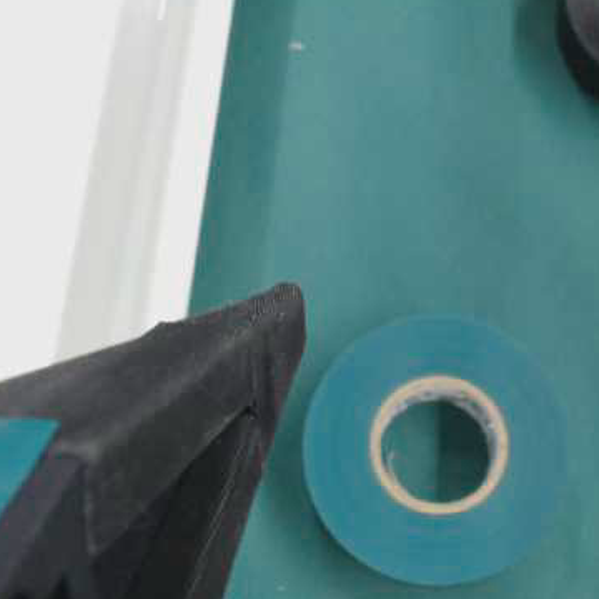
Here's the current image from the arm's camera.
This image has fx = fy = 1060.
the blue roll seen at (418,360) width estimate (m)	0.07
